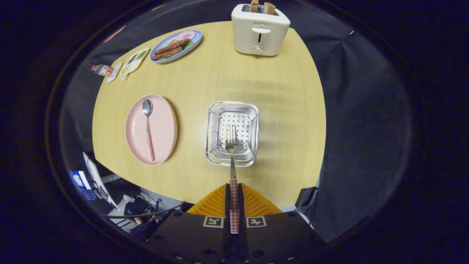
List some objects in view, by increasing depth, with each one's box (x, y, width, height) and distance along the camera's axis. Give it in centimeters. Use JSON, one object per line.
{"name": "spoon with checkered handle", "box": [142, 99, 13, 62], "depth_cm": 25.3}
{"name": "metal wire basket", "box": [206, 101, 53, 66], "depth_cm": 26.5}
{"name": "pink oval plate", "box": [125, 95, 52, 71], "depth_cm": 26.6}

